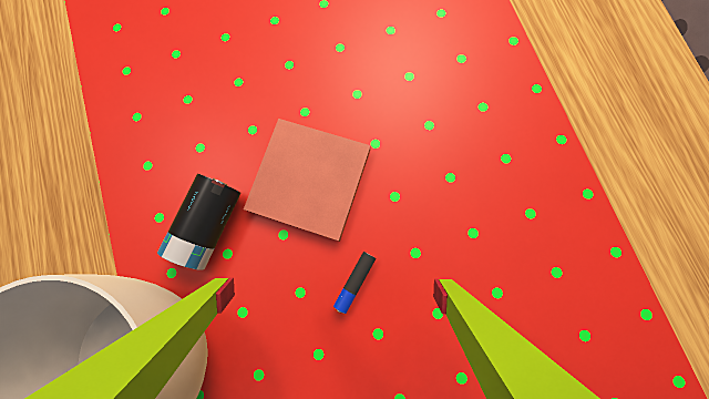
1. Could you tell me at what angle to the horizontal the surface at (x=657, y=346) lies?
0°.
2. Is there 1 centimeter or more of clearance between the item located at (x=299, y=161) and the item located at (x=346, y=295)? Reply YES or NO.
YES.
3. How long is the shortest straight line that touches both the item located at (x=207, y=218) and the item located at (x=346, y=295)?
9 centimeters.
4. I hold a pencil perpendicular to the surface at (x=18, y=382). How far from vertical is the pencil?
81°.
